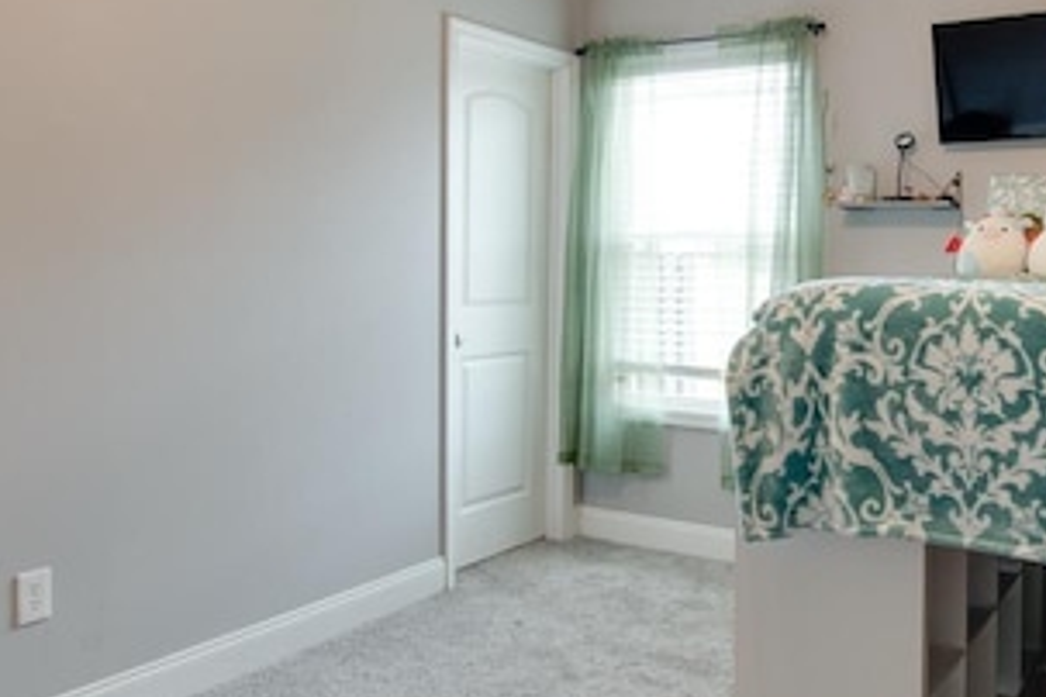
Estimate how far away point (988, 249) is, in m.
2.58
